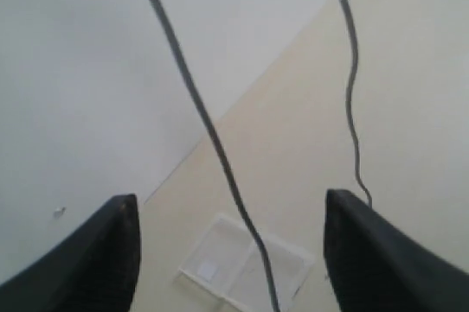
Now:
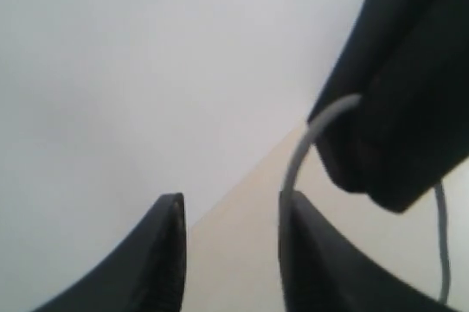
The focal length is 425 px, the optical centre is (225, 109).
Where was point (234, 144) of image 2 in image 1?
[257, 30]
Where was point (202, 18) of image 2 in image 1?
out of view
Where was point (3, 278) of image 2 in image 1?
[53, 166]
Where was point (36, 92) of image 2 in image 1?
out of view
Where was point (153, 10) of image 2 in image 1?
out of view
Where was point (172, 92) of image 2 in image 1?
out of view
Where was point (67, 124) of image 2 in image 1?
[85, 20]
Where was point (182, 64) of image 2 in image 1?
out of view
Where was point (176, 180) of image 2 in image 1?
[202, 69]
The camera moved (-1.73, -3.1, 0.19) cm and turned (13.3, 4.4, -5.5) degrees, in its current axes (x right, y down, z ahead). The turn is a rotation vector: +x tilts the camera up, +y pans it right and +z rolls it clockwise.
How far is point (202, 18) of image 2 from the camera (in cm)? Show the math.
In image 1: out of view, so can't triangulate
Depth ≈ 85.0 cm
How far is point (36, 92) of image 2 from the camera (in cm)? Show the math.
In image 1: out of view, so can't triangulate
Depth ≈ 62.3 cm
